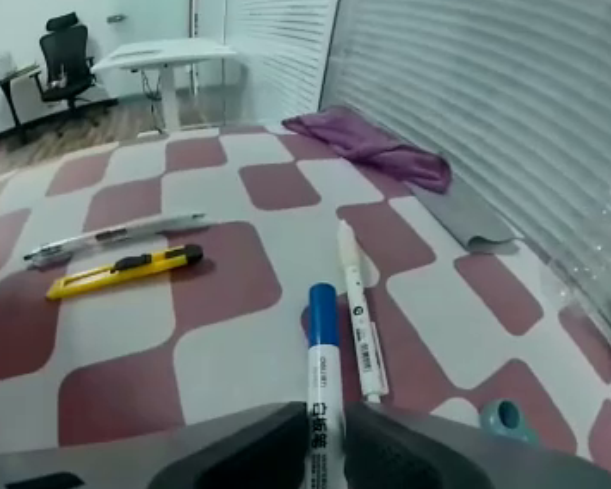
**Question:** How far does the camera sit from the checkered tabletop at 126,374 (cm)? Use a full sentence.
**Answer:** The distance between the lens and the checkered tabletop at 126,374 is 10.8 centimetres.

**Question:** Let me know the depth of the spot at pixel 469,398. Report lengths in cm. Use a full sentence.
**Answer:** In camera coordinates, the spot at pixel 469,398 has a depth of 11.5 centimetres.

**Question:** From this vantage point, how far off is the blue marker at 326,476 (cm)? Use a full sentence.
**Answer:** The blue marker at 326,476 appears at a camera distance of 8.8 centimetres.

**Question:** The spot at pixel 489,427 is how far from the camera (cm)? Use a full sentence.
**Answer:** The estimated depth of the spot at pixel 489,427 from the camera is 9.5 centimetres.

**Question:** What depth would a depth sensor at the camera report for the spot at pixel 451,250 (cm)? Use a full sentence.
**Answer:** The camera depth at the spot at pixel 451,250 is 21.4 centimetres.

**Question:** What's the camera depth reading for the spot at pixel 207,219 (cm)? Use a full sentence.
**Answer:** Relative to the camera, the spot at pixel 207,219 sits at a depth of 19.8 centimetres.

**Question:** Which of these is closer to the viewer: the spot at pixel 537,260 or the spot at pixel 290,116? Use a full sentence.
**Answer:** Checking the spot at pixel 537,260 against the spot at pixel 290,116, the one with less depth is the spot at pixel 537,260.

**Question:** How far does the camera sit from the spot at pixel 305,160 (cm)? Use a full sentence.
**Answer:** The camera depth at the spot at pixel 305,160 is 29.8 centimetres.

